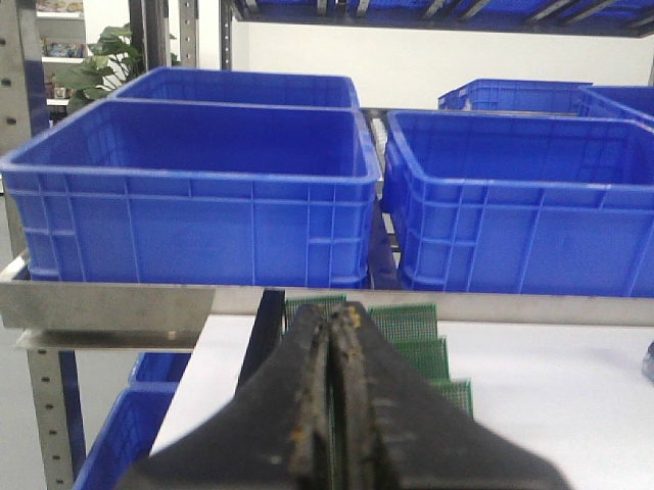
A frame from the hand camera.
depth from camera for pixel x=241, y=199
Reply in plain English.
The distance between the lens and pixel x=241, y=199 is 559 mm.
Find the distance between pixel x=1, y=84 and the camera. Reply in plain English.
The z-distance from the camera to pixel x=1, y=84 is 657 mm.
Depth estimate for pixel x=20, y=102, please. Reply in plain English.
The z-distance from the camera to pixel x=20, y=102 is 667 mm.
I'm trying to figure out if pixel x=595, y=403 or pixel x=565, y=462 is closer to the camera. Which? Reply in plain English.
Of pixel x=595, y=403 and pixel x=565, y=462, nearest the camera position is pixel x=565, y=462.
